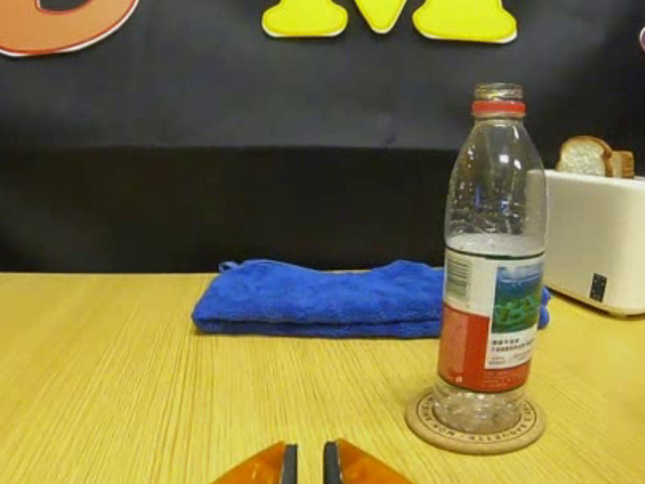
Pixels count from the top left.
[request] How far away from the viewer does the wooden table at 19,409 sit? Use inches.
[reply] Depth: 10.8 in.
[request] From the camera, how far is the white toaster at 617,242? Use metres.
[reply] 0.435 m or so.
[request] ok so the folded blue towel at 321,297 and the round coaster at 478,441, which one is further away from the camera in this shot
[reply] The folded blue towel, it's more distant.
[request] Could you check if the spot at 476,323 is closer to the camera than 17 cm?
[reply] No.
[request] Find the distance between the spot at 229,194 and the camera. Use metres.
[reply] Around 0.609 m.
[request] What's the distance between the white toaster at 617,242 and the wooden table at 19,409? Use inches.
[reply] Best guess: 20.6 in.
